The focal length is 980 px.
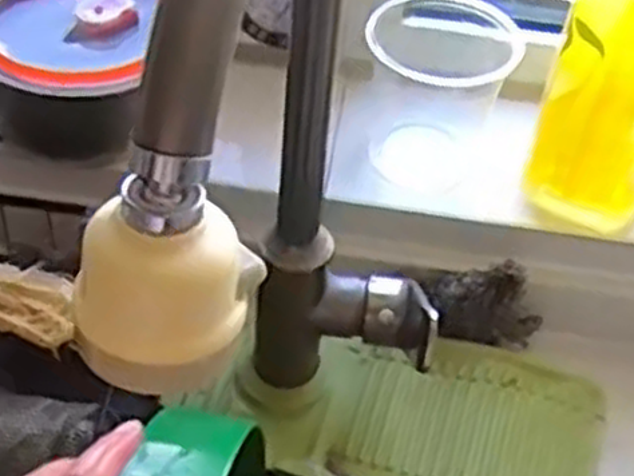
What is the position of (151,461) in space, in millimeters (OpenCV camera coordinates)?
(-74, 100, 433)

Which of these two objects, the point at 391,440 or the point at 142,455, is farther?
the point at 391,440

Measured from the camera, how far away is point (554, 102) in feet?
2.033

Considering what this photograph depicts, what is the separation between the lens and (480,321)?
636 mm

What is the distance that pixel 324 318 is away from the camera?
22.30 inches

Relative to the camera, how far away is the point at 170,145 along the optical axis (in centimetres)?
26.8

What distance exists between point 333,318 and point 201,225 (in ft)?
0.961

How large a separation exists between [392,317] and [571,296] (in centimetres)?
17.8

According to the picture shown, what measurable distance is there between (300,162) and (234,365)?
0.182 meters

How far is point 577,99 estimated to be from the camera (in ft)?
1.987

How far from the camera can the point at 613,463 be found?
2.053 feet

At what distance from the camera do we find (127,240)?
27.4cm

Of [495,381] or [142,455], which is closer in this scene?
[142,455]

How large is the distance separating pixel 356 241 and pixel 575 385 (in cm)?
16.8

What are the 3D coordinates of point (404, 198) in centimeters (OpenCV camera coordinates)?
(5.8, -2.6, 65.7)

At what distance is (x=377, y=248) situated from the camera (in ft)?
2.101

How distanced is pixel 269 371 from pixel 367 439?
0.243 ft

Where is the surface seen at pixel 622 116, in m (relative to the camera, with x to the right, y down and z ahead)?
(0.180, -0.071, 0.586)

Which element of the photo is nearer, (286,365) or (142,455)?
(142,455)

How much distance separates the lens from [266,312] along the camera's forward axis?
23.34 inches

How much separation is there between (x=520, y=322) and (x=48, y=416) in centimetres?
31.2
